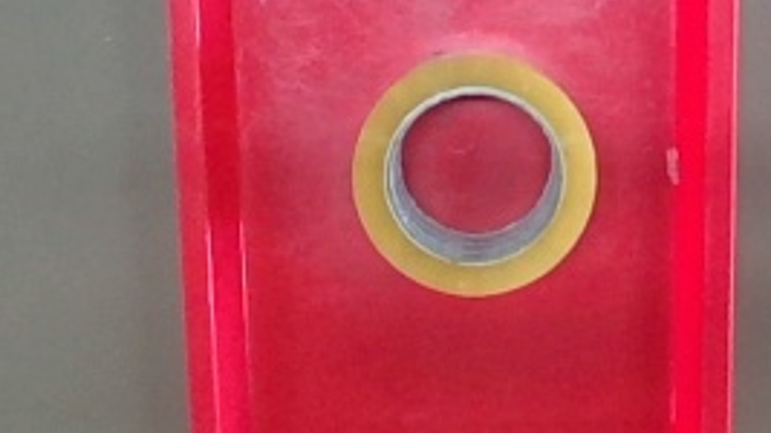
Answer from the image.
Verify: width of the tape at column 454, row 261 > 60 millimeters? Answer: Yes.
